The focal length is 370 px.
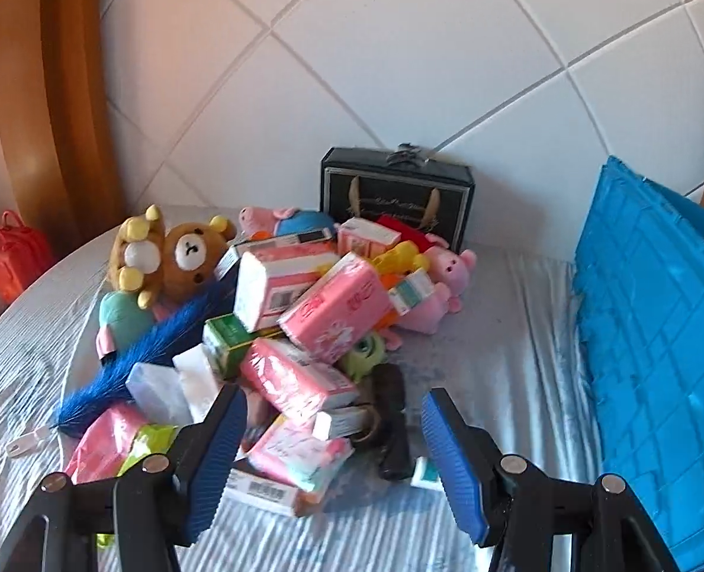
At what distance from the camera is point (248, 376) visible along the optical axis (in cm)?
36.3

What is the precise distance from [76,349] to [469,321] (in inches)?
24.26

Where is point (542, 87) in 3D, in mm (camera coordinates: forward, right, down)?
(568, 378, -391)

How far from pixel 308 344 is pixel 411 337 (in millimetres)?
205

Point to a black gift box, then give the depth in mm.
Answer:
(397, 195), 601 mm

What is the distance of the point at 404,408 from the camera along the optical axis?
41.8 cm

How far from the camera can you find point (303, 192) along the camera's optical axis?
72.8cm

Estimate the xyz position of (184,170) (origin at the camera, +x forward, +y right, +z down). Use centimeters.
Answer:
(69.9, -35.7, -25.4)

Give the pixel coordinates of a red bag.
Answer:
[15,254]

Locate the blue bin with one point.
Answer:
(687, 372)

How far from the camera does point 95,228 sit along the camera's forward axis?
755mm

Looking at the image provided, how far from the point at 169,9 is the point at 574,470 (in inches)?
39.20

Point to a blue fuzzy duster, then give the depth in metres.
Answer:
(154,357), 0.368 metres

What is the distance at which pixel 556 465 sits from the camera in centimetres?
35.1

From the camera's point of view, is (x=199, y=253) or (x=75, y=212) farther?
(x=75, y=212)

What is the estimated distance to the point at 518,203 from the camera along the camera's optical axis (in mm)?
718

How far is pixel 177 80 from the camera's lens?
0.583 m

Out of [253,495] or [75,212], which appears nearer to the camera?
[253,495]

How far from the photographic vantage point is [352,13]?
0.519 meters

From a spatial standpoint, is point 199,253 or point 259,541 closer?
point 259,541

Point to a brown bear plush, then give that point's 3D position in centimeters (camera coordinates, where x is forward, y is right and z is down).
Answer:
(190, 253), at (41.6, -19.8, -4.1)

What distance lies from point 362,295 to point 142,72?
654 mm
